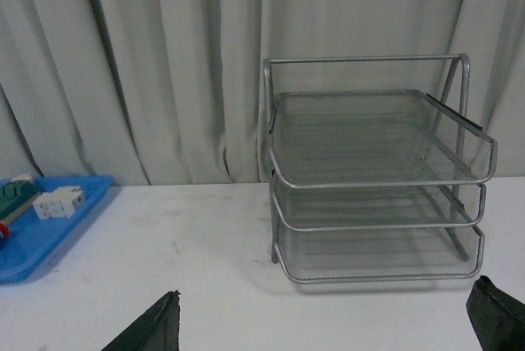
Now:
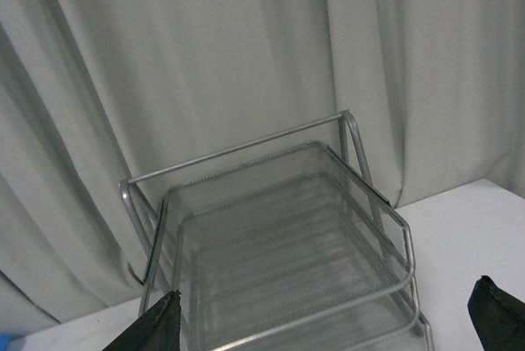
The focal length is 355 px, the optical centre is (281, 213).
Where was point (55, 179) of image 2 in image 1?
[200, 51]
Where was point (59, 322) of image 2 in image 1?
[150, 183]
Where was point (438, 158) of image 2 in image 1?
[519, 138]
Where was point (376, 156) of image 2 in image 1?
hidden
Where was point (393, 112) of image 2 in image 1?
[493, 81]
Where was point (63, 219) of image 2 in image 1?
[194, 87]
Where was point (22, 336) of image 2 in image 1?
[119, 185]
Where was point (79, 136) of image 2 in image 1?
[234, 17]
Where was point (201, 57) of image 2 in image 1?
out of view
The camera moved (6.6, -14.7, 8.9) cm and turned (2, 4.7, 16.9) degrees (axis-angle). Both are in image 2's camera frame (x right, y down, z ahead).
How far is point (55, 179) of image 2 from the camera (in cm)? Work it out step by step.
Match in image 1: (200, 51)
Lens distortion: small
Without the rotation = (200, 51) rotated by (-2, -4.7, -16.9) degrees = (128, 96)
Disparity in y = 96 - 179 = -83 px
Pixels from centre = 96 - 213 = -117 px
Depth = (focal length · move down - pixels from centre · move ahead) / disparity = (355 · (-14.7) - (-117) · 8.9) / (-83) = (-5218.5 - (-1041.3)) / (-83) = -4177.2 / (-83) = 50.3 cm
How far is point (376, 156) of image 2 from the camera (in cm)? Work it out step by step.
Match in image 1: hidden, so can't triangulate
Depth by eye ≈ 63.6 cm
